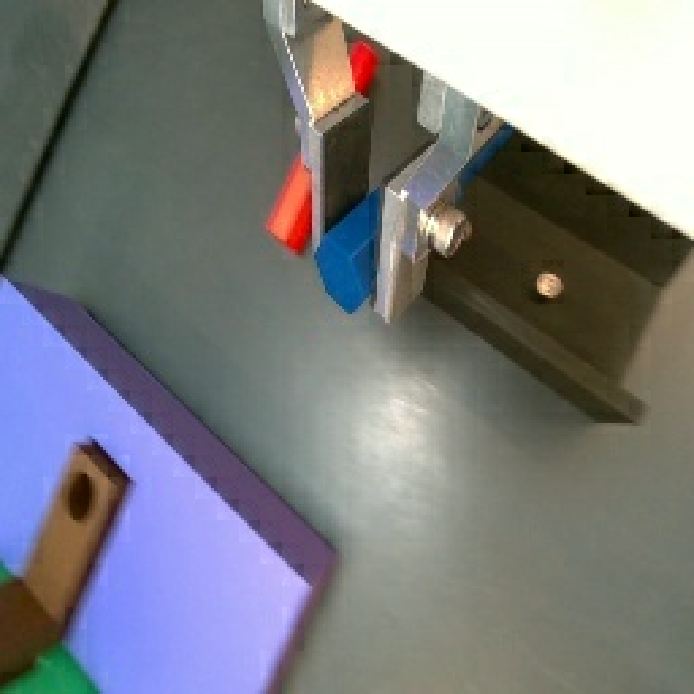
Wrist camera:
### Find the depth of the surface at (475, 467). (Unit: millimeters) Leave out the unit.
228

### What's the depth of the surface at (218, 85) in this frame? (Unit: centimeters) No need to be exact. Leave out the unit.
29

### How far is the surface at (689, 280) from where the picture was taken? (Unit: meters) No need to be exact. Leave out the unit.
0.21

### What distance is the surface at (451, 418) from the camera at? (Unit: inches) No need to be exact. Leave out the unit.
9

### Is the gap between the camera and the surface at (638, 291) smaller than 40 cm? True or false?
true

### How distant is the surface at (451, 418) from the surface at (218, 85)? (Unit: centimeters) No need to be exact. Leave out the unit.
23

